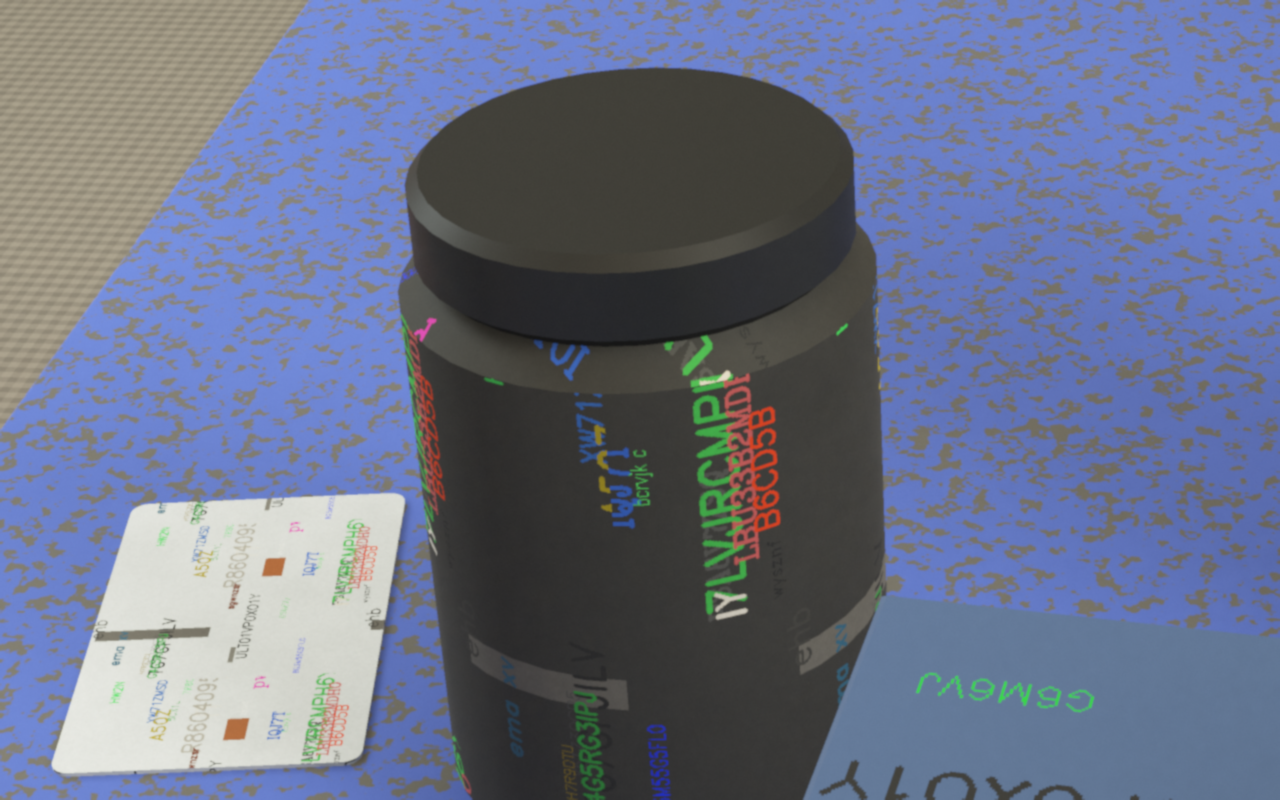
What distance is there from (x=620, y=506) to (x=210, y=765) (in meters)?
0.113

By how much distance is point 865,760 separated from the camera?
1.019 ft

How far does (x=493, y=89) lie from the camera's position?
2.448 feet

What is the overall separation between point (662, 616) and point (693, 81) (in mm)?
86

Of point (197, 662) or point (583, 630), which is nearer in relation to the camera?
point (583, 630)

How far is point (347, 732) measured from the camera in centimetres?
51.5

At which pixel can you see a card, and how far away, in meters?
[236, 638], 0.542 meters

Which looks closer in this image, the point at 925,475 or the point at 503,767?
the point at 503,767

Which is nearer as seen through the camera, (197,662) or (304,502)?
(197,662)

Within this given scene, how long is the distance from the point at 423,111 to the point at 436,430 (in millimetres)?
300

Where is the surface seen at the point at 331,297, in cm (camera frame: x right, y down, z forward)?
(-6.8, -2.3, 65.6)

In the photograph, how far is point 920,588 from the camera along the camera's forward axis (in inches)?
21.37

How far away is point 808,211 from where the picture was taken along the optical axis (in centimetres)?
42.9

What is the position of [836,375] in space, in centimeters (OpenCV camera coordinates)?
(2.9, -0.4, 44.0)

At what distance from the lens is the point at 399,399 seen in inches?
24.21

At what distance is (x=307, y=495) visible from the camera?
23.02 inches

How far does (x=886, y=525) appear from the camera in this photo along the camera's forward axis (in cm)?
56.2

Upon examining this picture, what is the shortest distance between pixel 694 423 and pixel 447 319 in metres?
0.041
